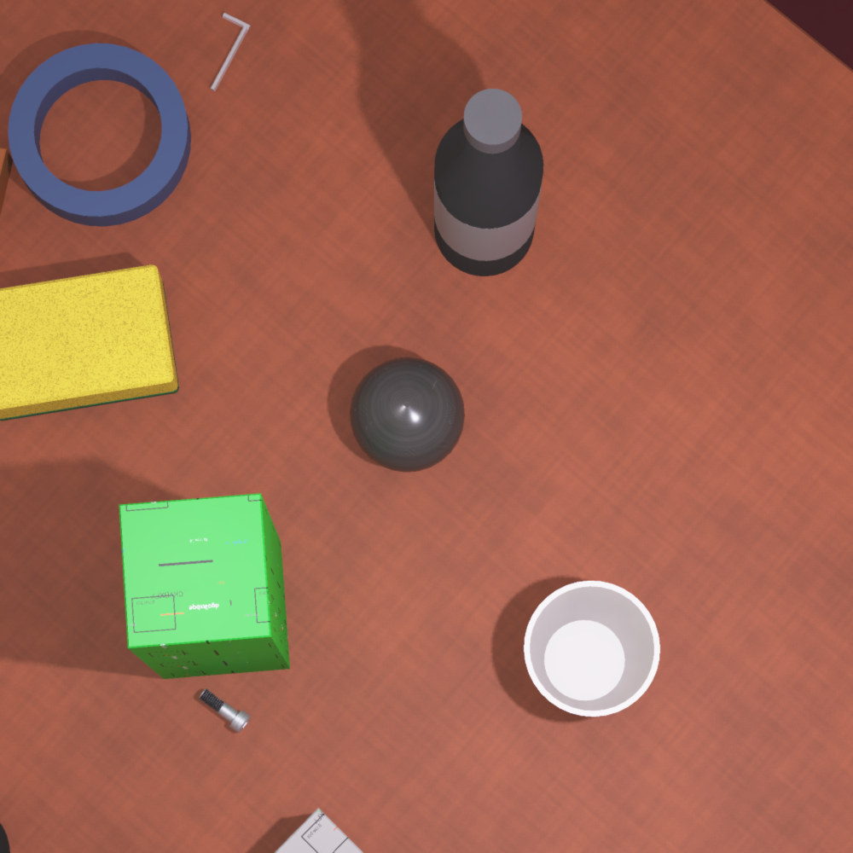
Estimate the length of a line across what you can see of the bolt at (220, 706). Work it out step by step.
Actual size ≈ 3.1 cm
Endpoints: (202, 693), (245, 725)
Size in pixels = √((245 - 202)² + (725 - 693)²) = 54 px
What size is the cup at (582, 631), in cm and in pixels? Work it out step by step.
Actual size ≈ 7.5 cm
Endpoints: (561, 588), (622, 709)
Size in pixels = √((622 - 561)² + (709 - 588)²) = 136 px
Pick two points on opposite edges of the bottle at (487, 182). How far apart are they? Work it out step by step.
Actual size ≈ 5.8 cm
Endpoints: (434, 182), (541, 182)
Size in pixels = 541 - 434 = 107 px
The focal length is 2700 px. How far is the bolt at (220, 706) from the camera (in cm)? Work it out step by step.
Depth = focal length · actual size / size in pixels = 2700 · 3.1 / 54 = 155.0 cm
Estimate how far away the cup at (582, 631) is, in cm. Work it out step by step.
Depth = focal length · actual size / size in pixels = 2700 · 7.5 / 136 = 148.9 cm
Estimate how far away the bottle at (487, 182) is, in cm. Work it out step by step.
Depth = focal length · actual size / size in pixels = 2700 · 5.8 / 107 = 146.4 cm
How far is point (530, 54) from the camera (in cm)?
163.6
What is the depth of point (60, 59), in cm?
161.1
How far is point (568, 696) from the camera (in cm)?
156.4
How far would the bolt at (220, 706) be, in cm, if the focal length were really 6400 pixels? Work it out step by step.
Depth = focal length · actual size / size in pixels = 6400 · 3.1 / 54 = 367.4 cm
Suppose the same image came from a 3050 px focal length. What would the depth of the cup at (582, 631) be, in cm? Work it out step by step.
Depth = focal length · actual size / size in pixels = 3050 · 7.5 / 136 = 168.2 cm
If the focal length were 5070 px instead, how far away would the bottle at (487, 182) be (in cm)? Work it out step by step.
Depth = focal length · actual size / size in pixels = 5070 · 5.8 / 107 = 274.8 cm
